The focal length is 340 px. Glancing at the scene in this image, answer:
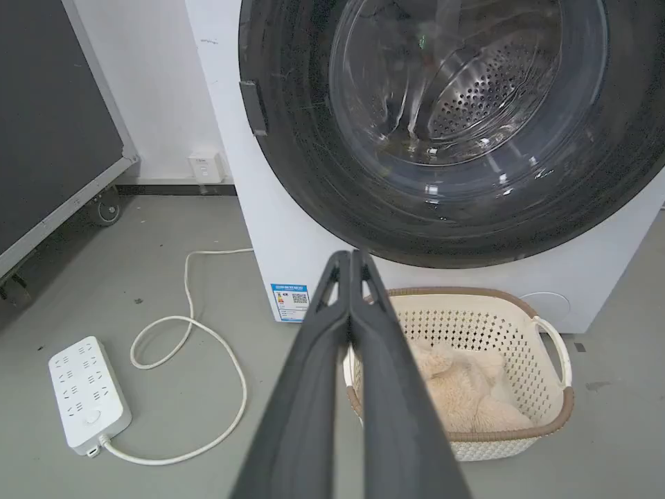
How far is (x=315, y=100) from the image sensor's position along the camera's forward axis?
1.343ft

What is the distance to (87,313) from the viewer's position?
0.851 m

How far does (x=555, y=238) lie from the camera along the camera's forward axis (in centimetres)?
42.7

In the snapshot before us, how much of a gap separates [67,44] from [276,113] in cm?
88.2

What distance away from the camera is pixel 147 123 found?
109.3 centimetres

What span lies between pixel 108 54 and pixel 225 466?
109.0 cm

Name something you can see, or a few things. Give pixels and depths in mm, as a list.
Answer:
- door [307,138]: 423 mm
- black wheeled case [9,125]: 771 mm

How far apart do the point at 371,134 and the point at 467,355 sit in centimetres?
38.9

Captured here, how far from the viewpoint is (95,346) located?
734 millimetres

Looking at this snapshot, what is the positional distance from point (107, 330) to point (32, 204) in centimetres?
36.0

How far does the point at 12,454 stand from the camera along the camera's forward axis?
23.61 inches

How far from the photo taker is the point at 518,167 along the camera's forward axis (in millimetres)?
438

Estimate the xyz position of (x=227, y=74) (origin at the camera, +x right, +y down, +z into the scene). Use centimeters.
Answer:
(-12.5, -20.9, 40.6)

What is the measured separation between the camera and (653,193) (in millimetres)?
408

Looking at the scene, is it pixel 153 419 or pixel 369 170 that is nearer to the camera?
pixel 369 170

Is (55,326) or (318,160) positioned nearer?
(318,160)

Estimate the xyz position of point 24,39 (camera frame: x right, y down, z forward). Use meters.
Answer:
(-0.712, -0.484, 0.780)

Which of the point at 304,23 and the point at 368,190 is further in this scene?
the point at 368,190
